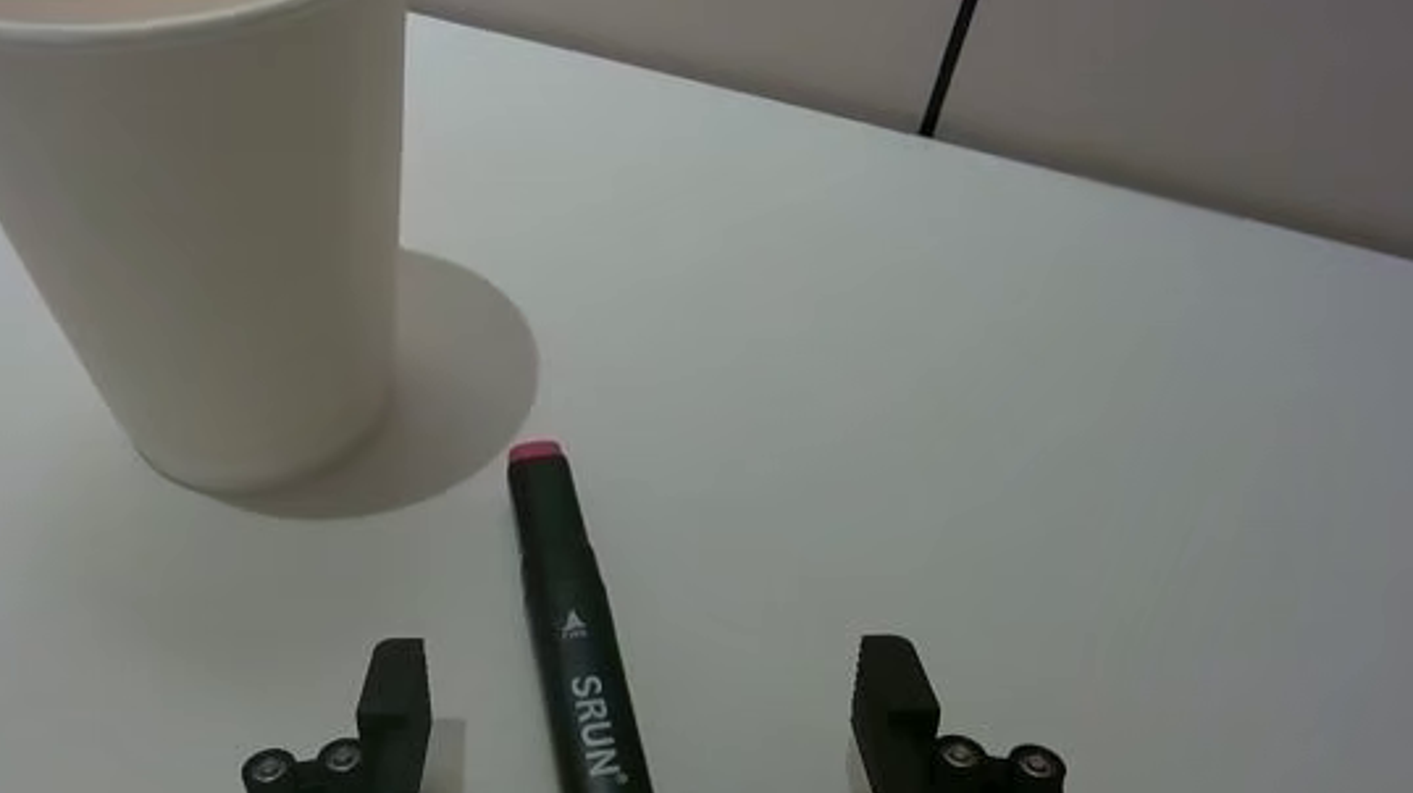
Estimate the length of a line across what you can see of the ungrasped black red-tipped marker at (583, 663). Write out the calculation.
True size ~ 1.5 cm
Edges: (540, 672), (620, 656)
Size in pixels = sqrt((620 - 540)**2 + (672 - 656)**2) = 82 px
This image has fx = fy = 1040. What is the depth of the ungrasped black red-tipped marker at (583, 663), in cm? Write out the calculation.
Distance from the camera = focal length * true size / size in pixels = 1040 * 1.5 / 82 = 19.0 cm
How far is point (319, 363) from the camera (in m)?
0.21
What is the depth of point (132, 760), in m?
0.19
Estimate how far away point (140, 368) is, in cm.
20.0
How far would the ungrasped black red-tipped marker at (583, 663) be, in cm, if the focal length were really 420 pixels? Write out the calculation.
Distance from the camera = focal length * true size / size in pixels = 420 * 1.5 / 82 = 7.7 cm
